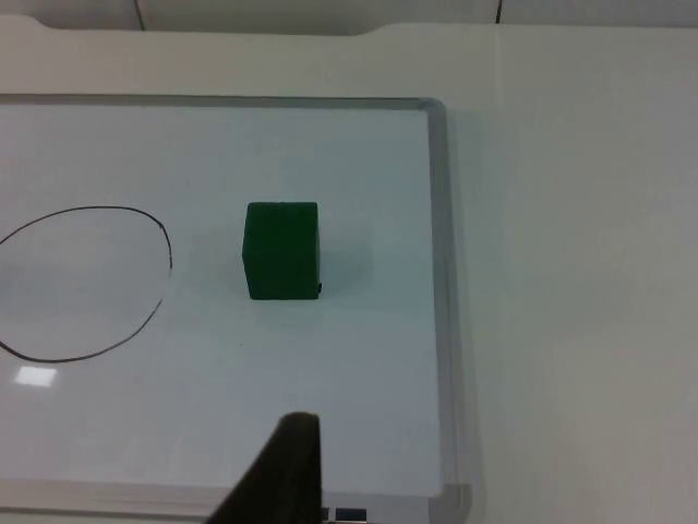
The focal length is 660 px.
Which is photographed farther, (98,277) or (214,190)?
(214,190)

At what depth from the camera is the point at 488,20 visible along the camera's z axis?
70.7cm

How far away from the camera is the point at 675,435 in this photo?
0.40 meters

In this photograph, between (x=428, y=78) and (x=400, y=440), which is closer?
(x=400, y=440)

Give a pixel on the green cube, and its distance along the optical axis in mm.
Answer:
[284,248], 431 mm

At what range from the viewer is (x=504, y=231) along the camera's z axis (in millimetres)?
509

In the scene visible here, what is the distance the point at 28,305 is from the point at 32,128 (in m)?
0.21

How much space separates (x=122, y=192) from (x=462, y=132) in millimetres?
293

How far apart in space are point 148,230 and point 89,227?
0.05 metres

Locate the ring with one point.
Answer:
[88, 282]

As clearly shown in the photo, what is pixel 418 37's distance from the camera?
2.242 ft

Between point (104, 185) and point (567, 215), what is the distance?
1.225 ft

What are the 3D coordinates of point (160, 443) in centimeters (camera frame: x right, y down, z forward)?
(-11.3, 9.9, 40.6)

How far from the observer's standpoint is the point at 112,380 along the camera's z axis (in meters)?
0.43

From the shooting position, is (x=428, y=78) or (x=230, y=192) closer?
(x=230, y=192)

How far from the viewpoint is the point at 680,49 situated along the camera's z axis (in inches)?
25.71

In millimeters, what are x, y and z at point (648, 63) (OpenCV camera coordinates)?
(287, -207, 641)

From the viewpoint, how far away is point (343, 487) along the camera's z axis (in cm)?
38.4

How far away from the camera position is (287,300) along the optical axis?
469 mm
